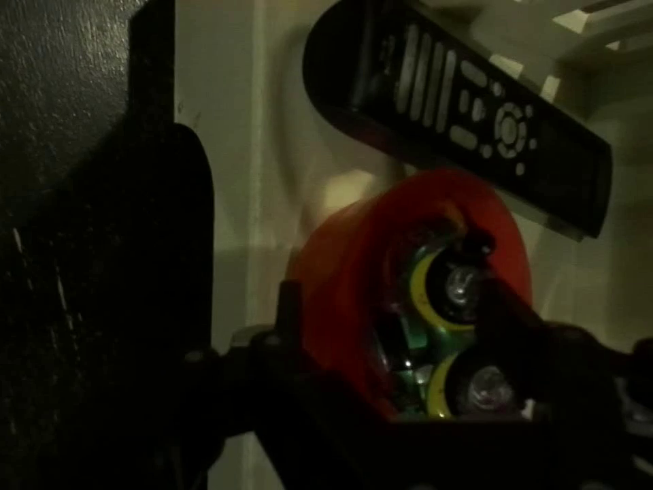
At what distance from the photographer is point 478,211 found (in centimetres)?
19.7

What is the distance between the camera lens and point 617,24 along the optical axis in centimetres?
28.4

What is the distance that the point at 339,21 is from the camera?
7.69 inches

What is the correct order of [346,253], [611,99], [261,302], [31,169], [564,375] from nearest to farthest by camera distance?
[564,375] → [346,253] → [261,302] → [31,169] → [611,99]

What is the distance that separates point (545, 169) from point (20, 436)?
29.2 centimetres

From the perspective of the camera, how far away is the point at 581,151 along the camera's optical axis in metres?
0.30

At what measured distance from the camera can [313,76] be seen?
198 millimetres

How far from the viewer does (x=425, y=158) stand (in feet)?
0.73

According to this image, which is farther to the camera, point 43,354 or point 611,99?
point 611,99

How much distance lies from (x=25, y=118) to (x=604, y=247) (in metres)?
0.34

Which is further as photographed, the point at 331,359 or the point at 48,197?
the point at 48,197

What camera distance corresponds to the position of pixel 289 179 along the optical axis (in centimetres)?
20.0

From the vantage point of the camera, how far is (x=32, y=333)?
0.23 m

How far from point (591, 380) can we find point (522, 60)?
0.25m

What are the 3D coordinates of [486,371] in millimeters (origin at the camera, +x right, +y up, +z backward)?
(54, -43, -171)

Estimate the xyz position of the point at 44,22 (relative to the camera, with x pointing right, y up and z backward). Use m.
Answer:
(-0.128, 0.101, -0.222)

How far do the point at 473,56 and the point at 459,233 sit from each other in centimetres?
9.3
